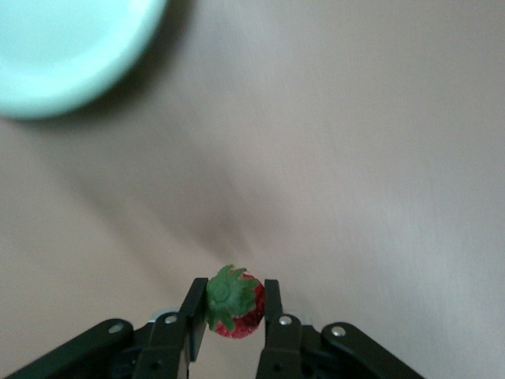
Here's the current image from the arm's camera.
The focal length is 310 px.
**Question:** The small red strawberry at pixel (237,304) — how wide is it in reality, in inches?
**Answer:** 1.1 in wide.

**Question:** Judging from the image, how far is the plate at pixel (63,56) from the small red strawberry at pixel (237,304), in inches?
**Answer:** I'd say 7.4 in.

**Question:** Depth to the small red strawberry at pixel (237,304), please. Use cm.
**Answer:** Around 13.4 cm.

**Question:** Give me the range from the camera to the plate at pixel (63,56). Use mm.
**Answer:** About 193 mm from the camera.

